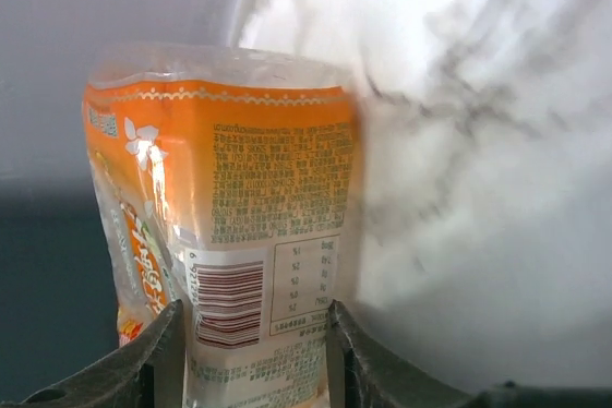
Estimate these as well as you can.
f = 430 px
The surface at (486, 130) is 0mm above the countertop.
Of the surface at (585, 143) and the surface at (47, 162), the surface at (47, 162) is higher.
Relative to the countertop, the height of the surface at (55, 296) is 92mm.
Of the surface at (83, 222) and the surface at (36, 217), the surface at (83, 222) is lower.
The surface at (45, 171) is 89mm above the countertop.
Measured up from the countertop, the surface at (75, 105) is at 68mm.
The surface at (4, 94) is 102mm above the countertop.
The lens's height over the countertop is 86mm.
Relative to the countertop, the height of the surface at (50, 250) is 92mm.
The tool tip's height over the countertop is 26mm.
